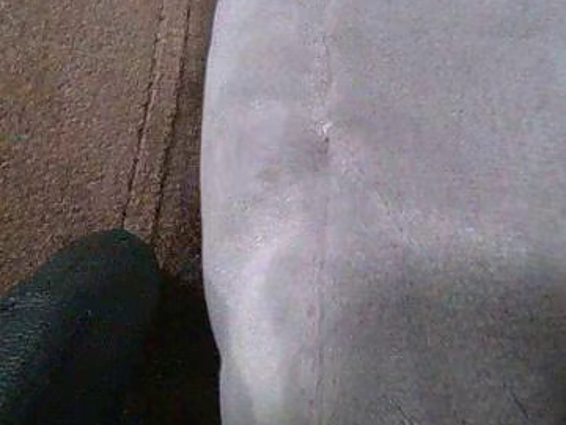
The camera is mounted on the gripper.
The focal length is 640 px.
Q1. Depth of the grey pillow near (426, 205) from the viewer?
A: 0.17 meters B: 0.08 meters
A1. B

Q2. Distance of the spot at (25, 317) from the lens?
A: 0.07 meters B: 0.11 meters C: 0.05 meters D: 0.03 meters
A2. A

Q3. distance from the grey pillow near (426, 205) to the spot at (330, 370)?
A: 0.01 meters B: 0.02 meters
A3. B

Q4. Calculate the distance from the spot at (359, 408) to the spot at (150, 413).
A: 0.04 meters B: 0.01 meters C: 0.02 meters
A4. A

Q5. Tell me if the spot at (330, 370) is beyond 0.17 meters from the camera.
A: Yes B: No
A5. B

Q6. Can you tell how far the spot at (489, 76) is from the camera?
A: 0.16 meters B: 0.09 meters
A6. B

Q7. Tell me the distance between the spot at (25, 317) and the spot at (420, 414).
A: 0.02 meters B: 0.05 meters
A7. B

